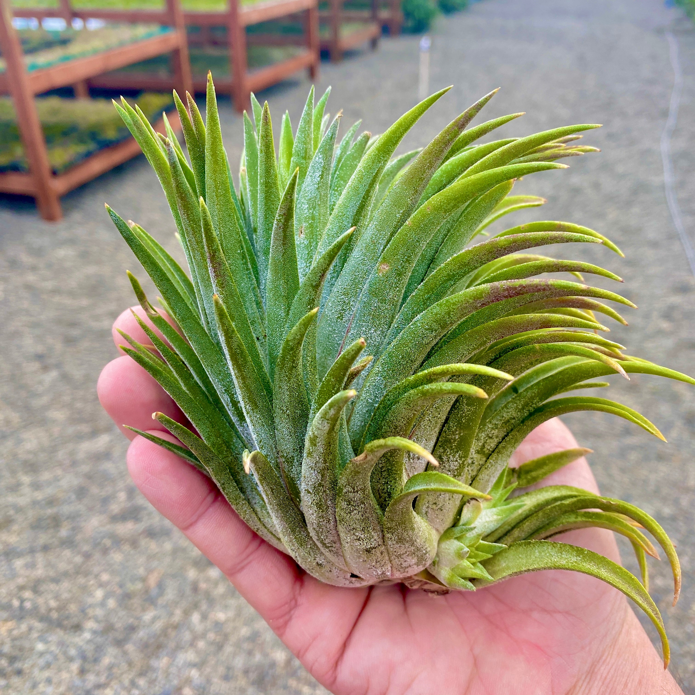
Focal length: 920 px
What's the range from the camera to the curved green leaf at <280, 276> in centimeters?
23.4
The surface at <523, 509> — depth in centimeters?
26.1
The surface at <350, 328>: more than 17 cm from the lens or not?
Yes
Range to the surface at <419, 176> in centimeters?
22.5
For the log: distance between the curved green leaf at <280, 276> and the surface at <523, 509> in centimeters?
9.6
How far off is the surface at <463, 334> from whoever took this picture in centimeters?
22.8
